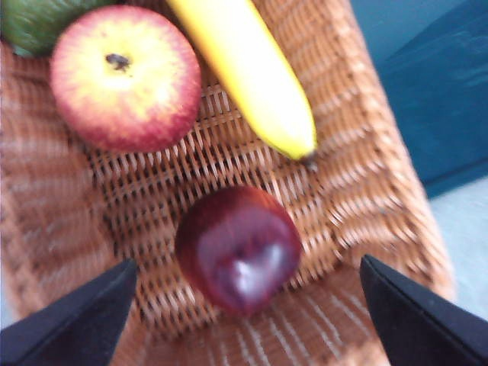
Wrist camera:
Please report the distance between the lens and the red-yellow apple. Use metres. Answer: Roughly 0.149 m from the viewpoint.
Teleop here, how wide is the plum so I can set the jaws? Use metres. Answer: It's about 0.060 m across.
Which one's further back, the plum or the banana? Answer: The banana.
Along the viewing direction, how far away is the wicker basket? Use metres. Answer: The wicker basket sits about 0.192 m away.
